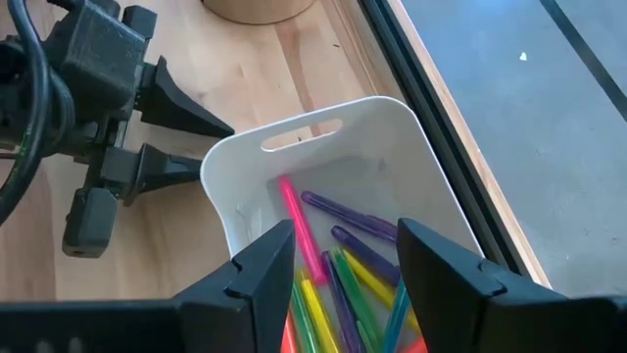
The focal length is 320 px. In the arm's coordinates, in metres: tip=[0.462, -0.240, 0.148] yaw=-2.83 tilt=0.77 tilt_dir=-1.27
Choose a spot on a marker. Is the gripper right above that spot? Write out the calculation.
Marker: pixel (308, 245)
Going straight down, the gripper lands at: (331, 275)
Error right in the image ≈ -0.017 m
Error up in the image ≈ 0.022 m
Image right, in the arm's axes = (cos(yaw), sin(yaw)) = (cos(-2.83), sin(-2.83)) = (-0.952, -0.307)
Image up, in the arm's axes = (-sin(yaw), cos(yaw)) = (0.307, -0.952)
Move = error right * image right + error up * image up = -0.017 * (-0.952, -0.307) + 0.022 * (0.307, -0.952) = (0.023, -0.016) m
New position = tip + move = (0.462, -0.240) + (0.023, -0.016) = (0.485, -0.256) m
Distance to move = sqrt(0.023^2 + (-0.016)^2) = 0.028 m
Lined up (within 0.02 m)? 0.028 >= 0.02, so no
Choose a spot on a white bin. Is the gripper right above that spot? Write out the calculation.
White bin: pixel (368, 166)
Going straight down, the gripper lands at: (331, 275)
Error right in the image ≈ 0.032 m
Error up in the image ≈ 0.087 m
Image right, in the arm's axes = (cos(yaw), sin(yaw)) = (cos(-2.83), sin(-2.83)) = (-0.952, -0.307)
Image up, in the arm's axes = (-sin(yaw), cos(yaw)) = (0.307, -0.952)
Move = error right * image right + error up * image up = 0.032 * (-0.952, -0.307) + 0.087 * (0.307, -0.952) = (-0.004, -0.093) m
New position = tip + move = (0.462, -0.240) + (-0.004, -0.093) = (0.458, -0.333) m
Distance to move = sqrt((-0.004)^2 + (-0.093)^2) = 0.093 m
Lined up (within 0.02 m)? 0.093 >= 0.02, so no
